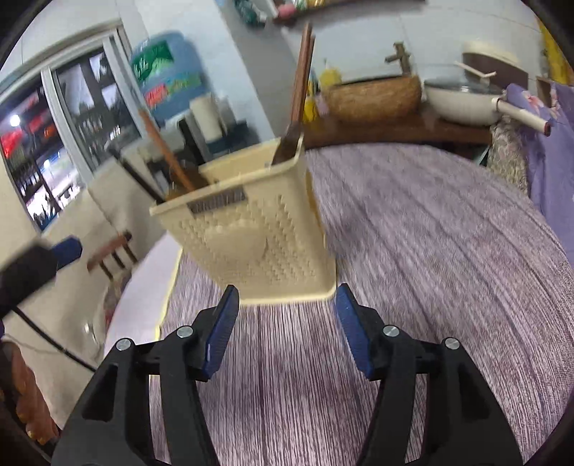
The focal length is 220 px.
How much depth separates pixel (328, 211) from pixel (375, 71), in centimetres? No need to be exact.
41 cm
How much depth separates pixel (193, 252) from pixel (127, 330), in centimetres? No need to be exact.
8 cm
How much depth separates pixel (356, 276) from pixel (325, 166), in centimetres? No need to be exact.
24 cm
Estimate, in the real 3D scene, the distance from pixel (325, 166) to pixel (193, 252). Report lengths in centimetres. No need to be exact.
36 cm
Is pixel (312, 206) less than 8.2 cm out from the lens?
no
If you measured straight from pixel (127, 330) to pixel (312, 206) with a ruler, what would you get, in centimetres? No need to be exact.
37 cm
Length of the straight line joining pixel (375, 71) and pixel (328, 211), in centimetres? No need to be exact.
89 cm
